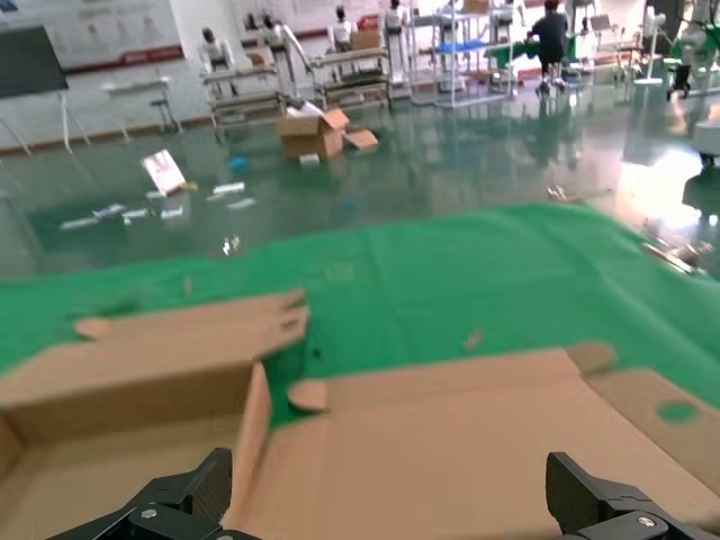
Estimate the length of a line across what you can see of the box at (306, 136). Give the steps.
Actual size ≈ 59.8 cm
Opposite edges: (281, 140), (343, 132)
Size in the image = sqrt((343 - 281)^2 + (140 - 132)^2) = 63 px
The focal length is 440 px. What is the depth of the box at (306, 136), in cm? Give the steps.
Distance from the camera = focal length * actual size / size in the image = 440 * 59.8 / 63 = 417.7 cm
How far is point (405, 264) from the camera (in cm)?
64.9
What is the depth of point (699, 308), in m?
0.47
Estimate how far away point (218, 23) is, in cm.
596.7
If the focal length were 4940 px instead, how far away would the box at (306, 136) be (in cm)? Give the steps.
Distance from the camera = focal length * actual size / size in the image = 4940 * 59.8 / 63 = 4689.1 cm
